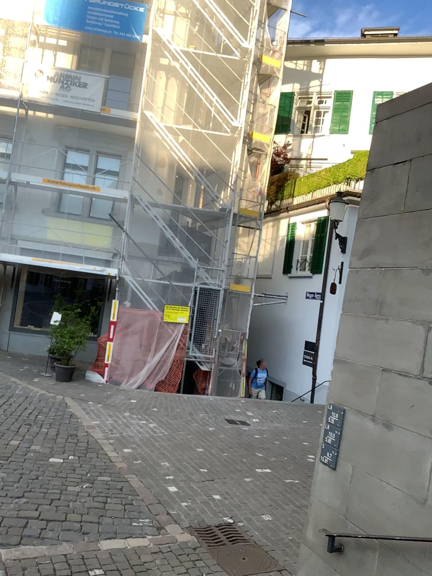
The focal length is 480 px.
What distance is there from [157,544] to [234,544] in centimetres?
72

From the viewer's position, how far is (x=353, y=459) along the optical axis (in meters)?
2.66

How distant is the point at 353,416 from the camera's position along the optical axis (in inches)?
107

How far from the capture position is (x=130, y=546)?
4141 millimetres

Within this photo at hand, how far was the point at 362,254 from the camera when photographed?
290 centimetres

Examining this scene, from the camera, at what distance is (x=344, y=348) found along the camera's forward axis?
2.89 metres

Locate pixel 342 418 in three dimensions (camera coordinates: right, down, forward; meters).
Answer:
(0.74, 0.80, 2.81)

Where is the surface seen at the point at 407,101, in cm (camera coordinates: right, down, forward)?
(111, -104, 279)

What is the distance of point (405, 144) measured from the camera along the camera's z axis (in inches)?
108

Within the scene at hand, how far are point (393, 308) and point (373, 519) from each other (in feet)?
3.59

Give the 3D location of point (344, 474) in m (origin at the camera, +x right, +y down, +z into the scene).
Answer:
(0.73, 1.09, 2.71)

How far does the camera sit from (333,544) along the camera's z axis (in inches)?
107

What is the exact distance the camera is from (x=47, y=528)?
13.9 feet

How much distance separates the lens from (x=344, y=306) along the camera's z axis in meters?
2.95
